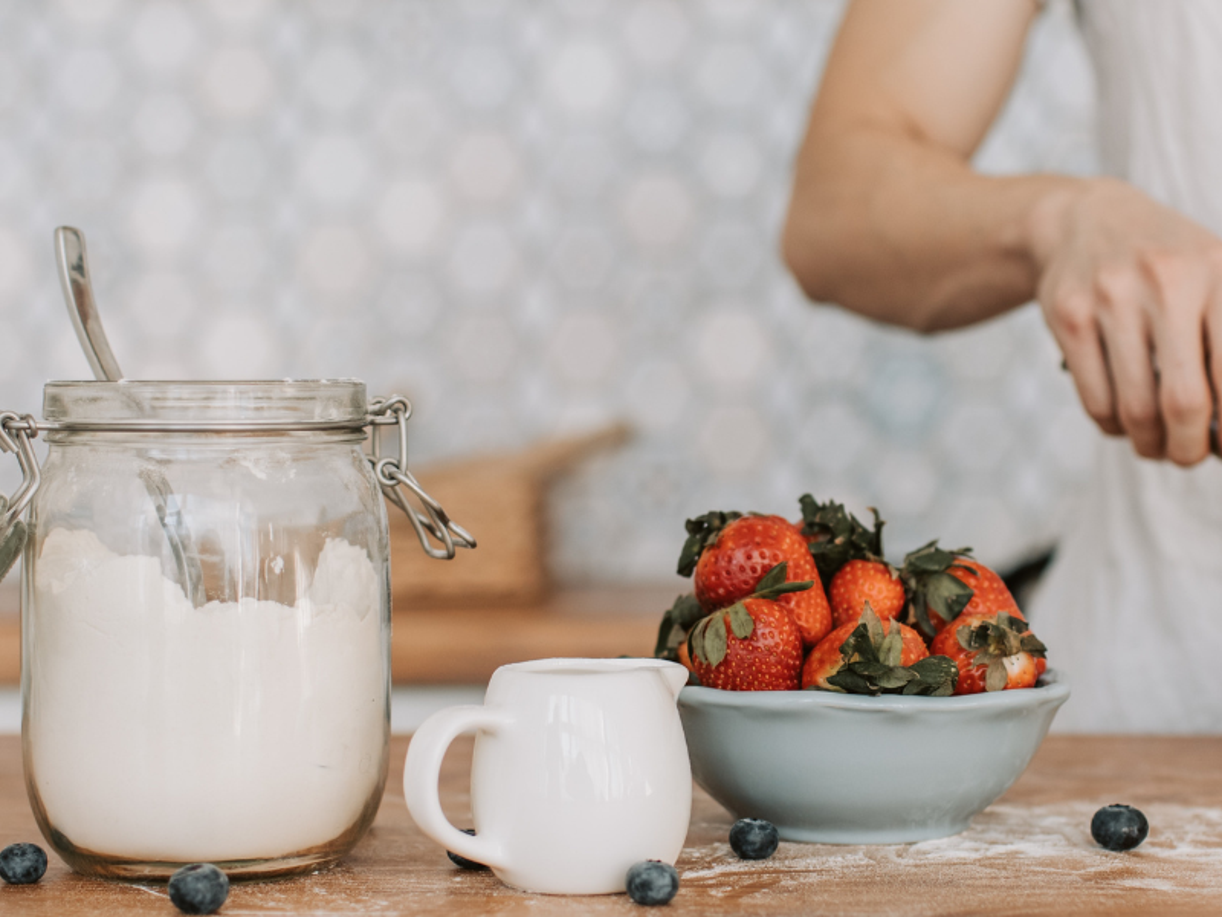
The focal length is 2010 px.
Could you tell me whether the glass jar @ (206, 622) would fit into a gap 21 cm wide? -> yes
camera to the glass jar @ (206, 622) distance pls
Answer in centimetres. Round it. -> Close to 61 cm.
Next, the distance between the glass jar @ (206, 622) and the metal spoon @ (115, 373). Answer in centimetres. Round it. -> roughly 11 cm
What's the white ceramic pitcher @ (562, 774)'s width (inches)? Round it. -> 3 in or so.
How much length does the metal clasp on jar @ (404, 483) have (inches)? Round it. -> It's 2 in long.
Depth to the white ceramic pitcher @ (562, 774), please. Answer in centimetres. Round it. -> I'd estimate 62 cm.
